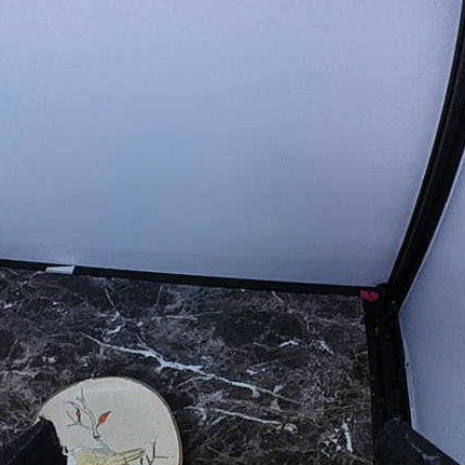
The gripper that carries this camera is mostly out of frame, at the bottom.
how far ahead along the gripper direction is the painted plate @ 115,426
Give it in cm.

22.1 centimetres.

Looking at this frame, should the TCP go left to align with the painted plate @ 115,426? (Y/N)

Y.

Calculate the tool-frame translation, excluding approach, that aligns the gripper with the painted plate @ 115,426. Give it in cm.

12.6 centimetres left, 27.6 centimetres down.

